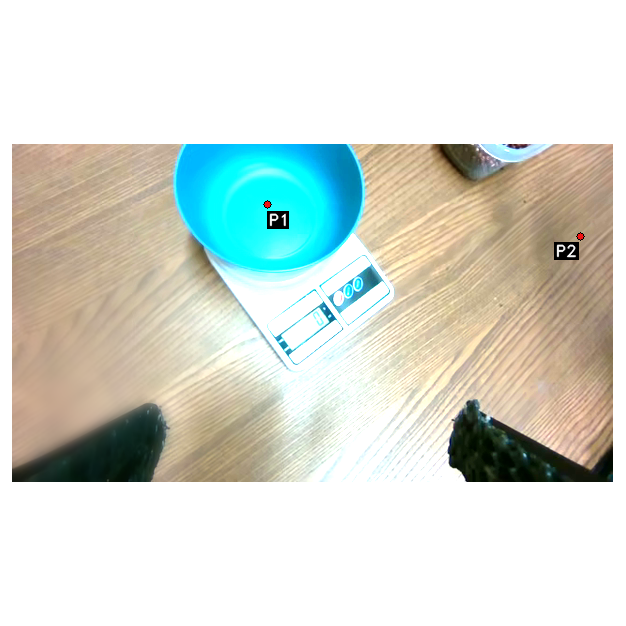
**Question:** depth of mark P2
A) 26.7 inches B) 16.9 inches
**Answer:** B) 16.9 inches

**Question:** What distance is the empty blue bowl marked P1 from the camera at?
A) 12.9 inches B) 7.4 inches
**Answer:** A) 12.9 inches

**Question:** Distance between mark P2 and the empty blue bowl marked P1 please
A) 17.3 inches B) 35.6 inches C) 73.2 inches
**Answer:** A) 17.3 inches

